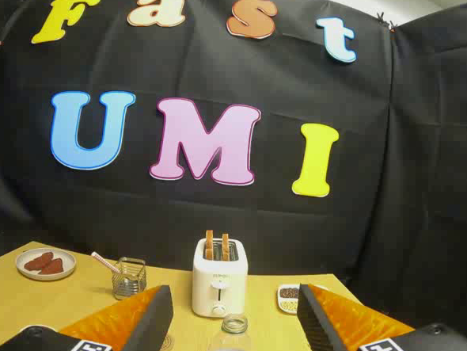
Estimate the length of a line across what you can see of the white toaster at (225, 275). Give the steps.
True size ≈ 11.5 cm
Opposite edges: (192, 273), (247, 277)
Apparent size = √((247 − 192)² + (277 − 273)²) = 55 px
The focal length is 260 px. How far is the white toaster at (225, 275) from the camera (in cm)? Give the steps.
Depth = focal length × true size / apparent size = 260 × 11.5 / 55 = 54.4 cm
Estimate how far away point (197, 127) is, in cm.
81.9
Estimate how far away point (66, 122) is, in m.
0.74
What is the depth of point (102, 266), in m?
0.71
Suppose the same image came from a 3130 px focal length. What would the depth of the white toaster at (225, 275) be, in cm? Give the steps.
Depth = focal length × true size / apparent size = 3130 × 11.5 / 55 = 654.5 cm
